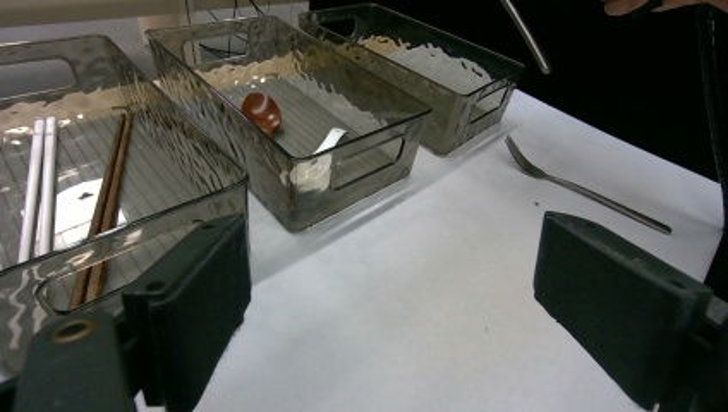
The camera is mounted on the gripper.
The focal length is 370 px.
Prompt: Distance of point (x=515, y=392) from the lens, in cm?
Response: 23.7

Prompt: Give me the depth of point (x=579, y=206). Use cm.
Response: 39.3

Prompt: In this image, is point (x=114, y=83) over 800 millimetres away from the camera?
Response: no

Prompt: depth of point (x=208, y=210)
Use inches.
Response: 8.7

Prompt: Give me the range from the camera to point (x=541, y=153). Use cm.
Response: 46.1

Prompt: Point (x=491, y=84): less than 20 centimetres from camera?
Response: no

